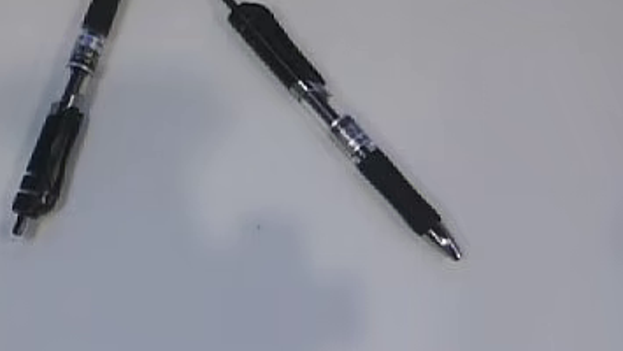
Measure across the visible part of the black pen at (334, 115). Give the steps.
Real span ~ 13.9 cm
Opposite edges: (239, 4), (458, 260)
Span in the image = sqrt((458 - 239)**2 + (260 - 4)**2) = 337 px
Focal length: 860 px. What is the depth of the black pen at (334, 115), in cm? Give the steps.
Distance = focal length * real span / span in the image = 860 * 13.9 / 337 = 35.5 cm
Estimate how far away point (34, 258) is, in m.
0.353
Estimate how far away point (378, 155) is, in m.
0.345
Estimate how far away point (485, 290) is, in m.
0.339
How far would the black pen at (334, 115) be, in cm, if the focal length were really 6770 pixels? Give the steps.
Distance = focal length * real span / span in the image = 6770 * 13.9 / 337 = 279.2 cm
